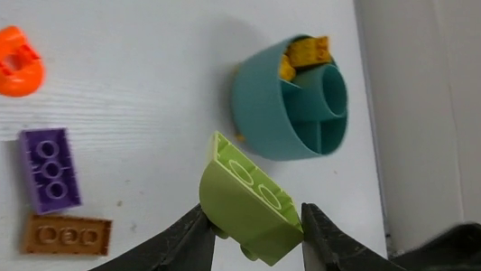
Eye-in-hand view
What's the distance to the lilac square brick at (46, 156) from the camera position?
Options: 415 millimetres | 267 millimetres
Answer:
267 millimetres
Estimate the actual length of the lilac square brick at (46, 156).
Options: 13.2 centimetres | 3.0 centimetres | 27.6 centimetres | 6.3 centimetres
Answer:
6.3 centimetres
